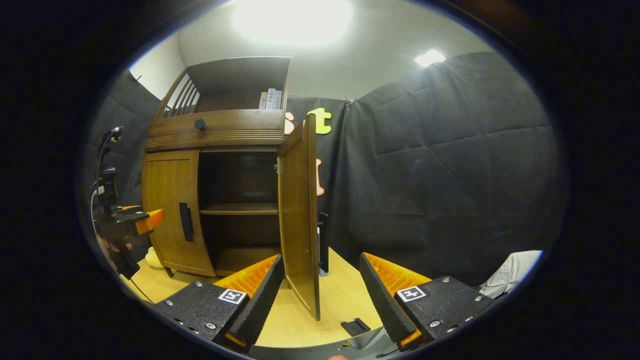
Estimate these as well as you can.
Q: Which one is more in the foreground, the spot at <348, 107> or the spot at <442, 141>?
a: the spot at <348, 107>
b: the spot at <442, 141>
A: b
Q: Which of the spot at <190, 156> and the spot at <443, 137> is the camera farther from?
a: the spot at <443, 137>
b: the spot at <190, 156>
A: a
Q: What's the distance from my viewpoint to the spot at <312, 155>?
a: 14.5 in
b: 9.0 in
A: b
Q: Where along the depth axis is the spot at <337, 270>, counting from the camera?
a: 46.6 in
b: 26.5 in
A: b
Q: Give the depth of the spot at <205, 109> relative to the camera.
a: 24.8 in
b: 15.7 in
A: a
